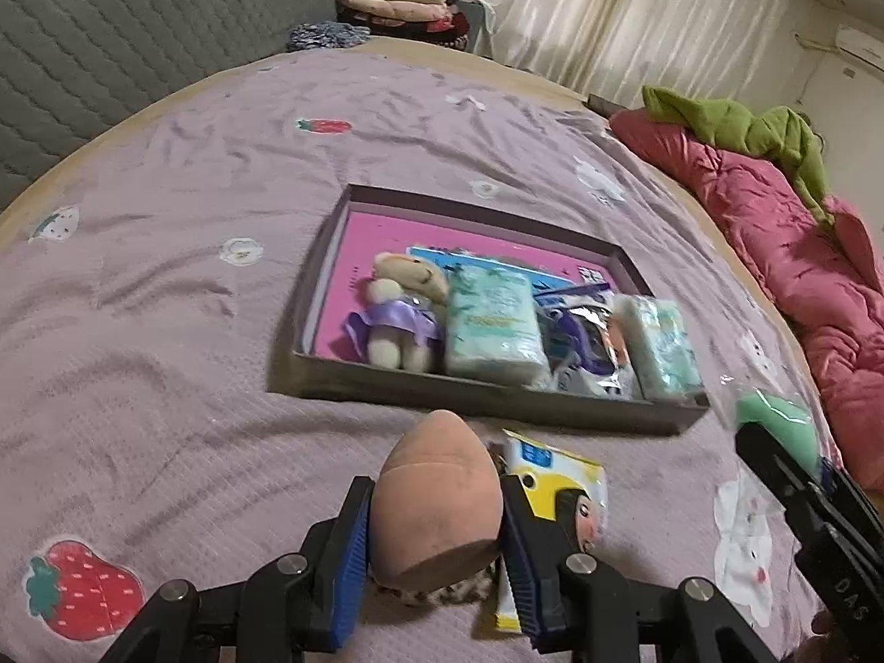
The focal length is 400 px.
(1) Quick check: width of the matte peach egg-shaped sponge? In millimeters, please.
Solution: 35
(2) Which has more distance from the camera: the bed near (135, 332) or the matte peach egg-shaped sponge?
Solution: bed
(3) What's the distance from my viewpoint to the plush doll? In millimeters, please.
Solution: 233
